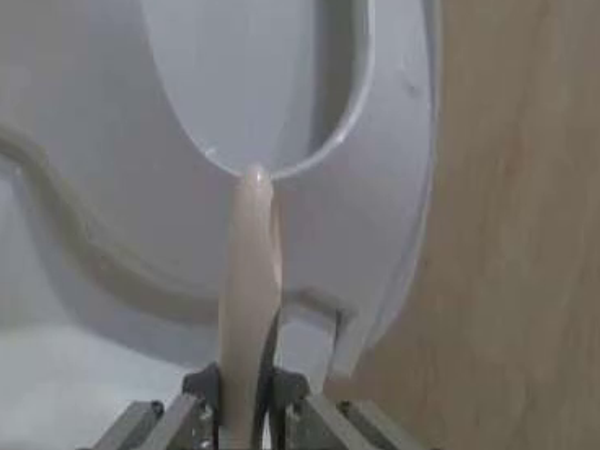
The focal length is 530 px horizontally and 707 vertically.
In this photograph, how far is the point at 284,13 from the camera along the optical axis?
0.46 meters

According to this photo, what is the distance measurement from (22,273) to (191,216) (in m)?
0.11

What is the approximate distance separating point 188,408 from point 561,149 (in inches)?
26.42

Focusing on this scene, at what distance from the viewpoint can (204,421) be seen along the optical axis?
0.16 meters

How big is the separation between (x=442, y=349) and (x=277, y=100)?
41.9cm

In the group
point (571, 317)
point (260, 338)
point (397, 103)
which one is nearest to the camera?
point (260, 338)

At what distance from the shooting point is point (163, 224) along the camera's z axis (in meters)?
0.33

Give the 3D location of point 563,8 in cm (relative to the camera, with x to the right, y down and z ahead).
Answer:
(34.8, -21.8, 76.3)

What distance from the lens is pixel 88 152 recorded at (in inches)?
11.59

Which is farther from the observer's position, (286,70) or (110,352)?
(286,70)

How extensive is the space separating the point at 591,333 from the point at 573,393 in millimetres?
54

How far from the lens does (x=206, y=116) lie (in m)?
0.39

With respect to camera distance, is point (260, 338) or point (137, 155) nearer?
point (260, 338)

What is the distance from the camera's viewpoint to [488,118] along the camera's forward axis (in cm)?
79.9

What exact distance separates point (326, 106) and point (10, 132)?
267mm

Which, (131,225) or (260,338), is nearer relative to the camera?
(260,338)

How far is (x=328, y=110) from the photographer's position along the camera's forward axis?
46.1cm

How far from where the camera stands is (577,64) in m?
0.73

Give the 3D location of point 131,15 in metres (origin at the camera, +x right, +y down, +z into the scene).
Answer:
(-0.096, -0.088, 0.285)

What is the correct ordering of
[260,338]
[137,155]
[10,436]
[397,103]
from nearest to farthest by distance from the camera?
1. [260,338]
2. [10,436]
3. [137,155]
4. [397,103]

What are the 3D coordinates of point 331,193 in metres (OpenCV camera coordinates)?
(0.020, -0.017, 0.396)

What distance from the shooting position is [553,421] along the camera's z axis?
0.63 metres

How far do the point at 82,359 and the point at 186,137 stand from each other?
0.12 meters
